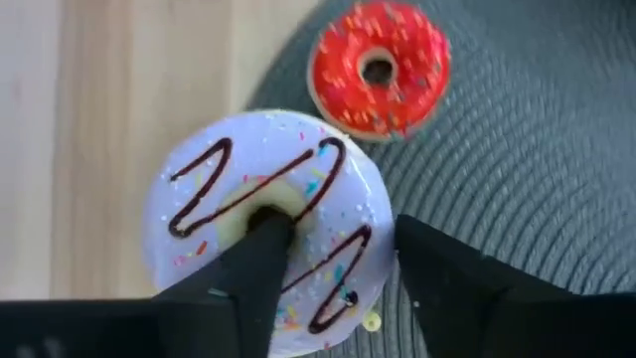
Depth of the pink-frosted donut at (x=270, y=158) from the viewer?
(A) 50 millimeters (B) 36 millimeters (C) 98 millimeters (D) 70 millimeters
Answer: C
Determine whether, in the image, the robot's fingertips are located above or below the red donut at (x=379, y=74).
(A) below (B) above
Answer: A
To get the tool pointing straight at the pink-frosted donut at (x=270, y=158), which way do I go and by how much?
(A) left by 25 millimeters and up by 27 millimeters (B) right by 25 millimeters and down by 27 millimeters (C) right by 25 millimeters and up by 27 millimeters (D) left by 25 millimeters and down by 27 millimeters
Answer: A
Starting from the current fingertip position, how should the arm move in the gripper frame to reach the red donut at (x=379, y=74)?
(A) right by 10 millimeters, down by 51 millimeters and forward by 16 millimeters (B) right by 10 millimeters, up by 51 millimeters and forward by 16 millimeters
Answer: B
